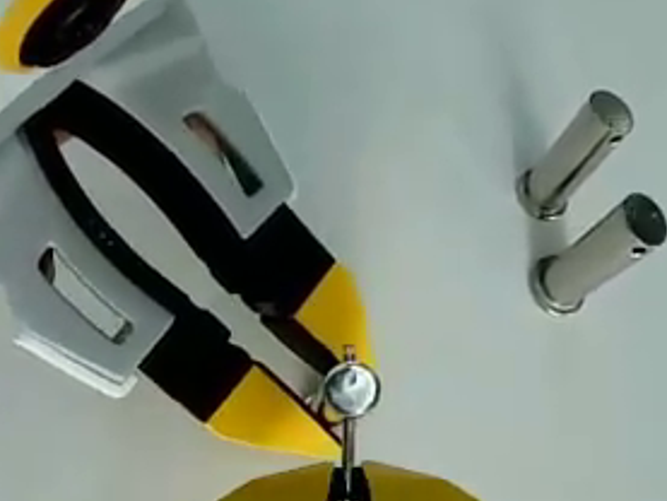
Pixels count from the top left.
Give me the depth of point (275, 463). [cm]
roughly 16.2 cm
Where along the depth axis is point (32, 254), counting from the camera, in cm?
roughly 9.7 cm
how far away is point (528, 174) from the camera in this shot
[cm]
roughly 21.4 cm
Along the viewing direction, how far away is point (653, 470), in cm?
roughly 17.0 cm
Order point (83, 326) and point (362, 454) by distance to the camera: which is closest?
point (83, 326)
